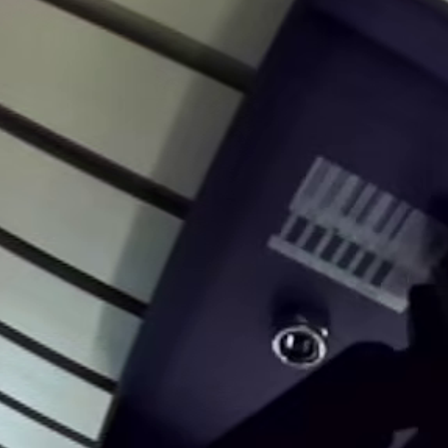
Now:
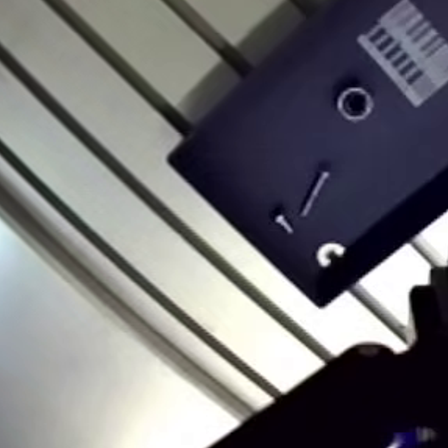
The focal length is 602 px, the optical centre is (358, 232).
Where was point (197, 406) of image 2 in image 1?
out of view
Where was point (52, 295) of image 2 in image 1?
out of view
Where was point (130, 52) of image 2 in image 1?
[5, 315]
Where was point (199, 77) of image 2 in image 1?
[94, 330]
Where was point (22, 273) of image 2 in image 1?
out of view
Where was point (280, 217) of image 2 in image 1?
out of view
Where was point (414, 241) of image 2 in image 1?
out of view
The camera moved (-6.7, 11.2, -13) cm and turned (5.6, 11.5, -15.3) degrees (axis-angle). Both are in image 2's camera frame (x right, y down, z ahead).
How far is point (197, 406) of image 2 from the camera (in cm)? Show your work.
Match in image 1: out of view, so can't triangulate
Estimated depth ~ 40.6 cm
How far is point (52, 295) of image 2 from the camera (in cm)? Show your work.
Match in image 1: out of view, so can't triangulate
Estimated depth ~ 36.7 cm
